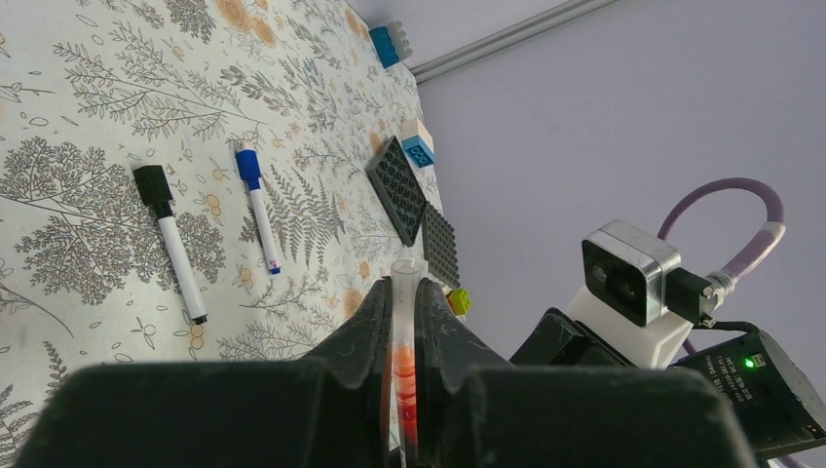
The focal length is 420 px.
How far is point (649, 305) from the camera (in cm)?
19.9
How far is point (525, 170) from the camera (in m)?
0.812
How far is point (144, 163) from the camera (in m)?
0.266
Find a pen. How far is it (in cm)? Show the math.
Pixel: (150, 177)
Edge pixels: (146, 165), (198, 322)
Span in the image = √((198 − 146)² + (322 − 165)²) = 165 px
Actual span ≈ 10.3 cm
Distance = focal length × actual span ÷ span in the image = 420 × 10.3 ÷ 165 = 26.2 cm
